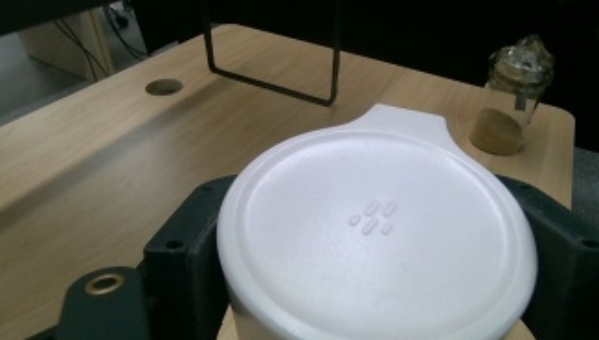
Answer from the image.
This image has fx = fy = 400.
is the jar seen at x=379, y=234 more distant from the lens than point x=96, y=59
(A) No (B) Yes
A
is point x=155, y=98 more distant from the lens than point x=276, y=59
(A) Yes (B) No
B
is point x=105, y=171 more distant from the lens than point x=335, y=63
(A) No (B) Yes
A
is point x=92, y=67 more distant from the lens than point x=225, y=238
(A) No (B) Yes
B
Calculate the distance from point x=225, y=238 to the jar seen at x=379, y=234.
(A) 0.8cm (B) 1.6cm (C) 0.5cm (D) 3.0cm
D
